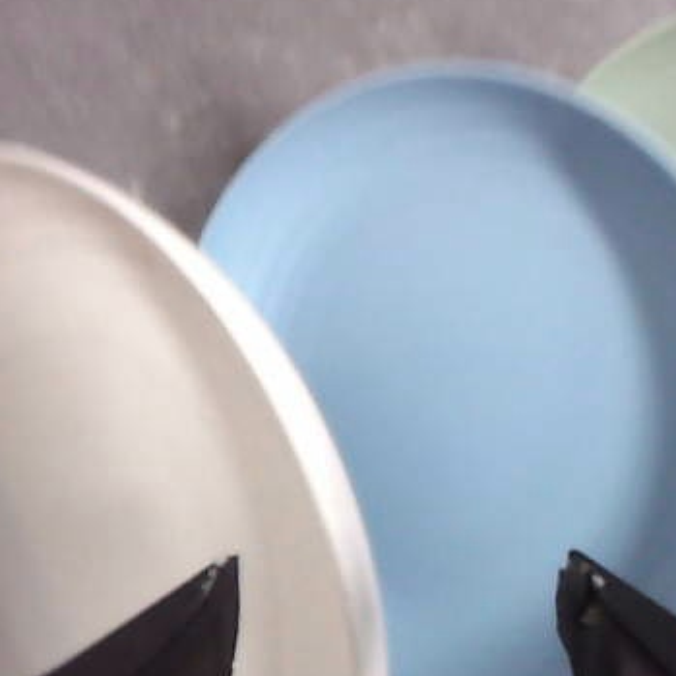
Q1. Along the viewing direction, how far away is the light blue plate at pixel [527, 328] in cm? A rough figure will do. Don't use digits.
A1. Twenty-seven centimetres.

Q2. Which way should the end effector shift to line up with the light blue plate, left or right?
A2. Right.

